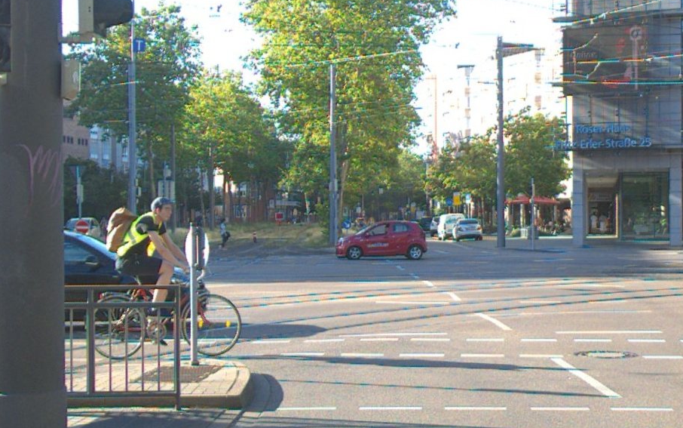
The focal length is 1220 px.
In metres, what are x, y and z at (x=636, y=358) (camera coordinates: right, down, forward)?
(3.34, 1.56, 13.58)

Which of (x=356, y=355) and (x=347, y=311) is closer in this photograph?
(x=356, y=355)

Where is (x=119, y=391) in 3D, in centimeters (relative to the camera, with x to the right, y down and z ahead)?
(-179, 137, 1010)

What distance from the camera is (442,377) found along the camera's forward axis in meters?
12.0

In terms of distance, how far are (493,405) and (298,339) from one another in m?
6.45

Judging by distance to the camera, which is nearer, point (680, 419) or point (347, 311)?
point (680, 419)

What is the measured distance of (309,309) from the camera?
847 inches

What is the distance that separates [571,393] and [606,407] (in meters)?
1.01

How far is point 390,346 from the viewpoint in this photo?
592 inches

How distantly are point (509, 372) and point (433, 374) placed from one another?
0.83 m

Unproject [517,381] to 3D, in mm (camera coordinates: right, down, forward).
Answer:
(1690, 1531, 11593)

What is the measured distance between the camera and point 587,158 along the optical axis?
209 ft

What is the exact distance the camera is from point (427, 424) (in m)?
9.26

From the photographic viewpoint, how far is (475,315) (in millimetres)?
19847

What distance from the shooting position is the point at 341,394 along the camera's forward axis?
10.8 metres

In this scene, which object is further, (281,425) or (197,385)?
(197,385)

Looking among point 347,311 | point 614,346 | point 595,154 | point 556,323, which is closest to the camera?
point 614,346

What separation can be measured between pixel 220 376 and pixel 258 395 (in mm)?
462

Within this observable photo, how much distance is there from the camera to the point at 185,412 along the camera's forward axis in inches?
390

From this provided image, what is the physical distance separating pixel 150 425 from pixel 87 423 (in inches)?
21.0

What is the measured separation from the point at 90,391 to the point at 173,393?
0.68 meters

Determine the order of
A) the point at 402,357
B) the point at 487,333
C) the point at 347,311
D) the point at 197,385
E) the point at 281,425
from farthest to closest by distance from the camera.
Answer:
the point at 347,311
the point at 487,333
the point at 402,357
the point at 197,385
the point at 281,425

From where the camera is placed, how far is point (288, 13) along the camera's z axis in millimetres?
67516
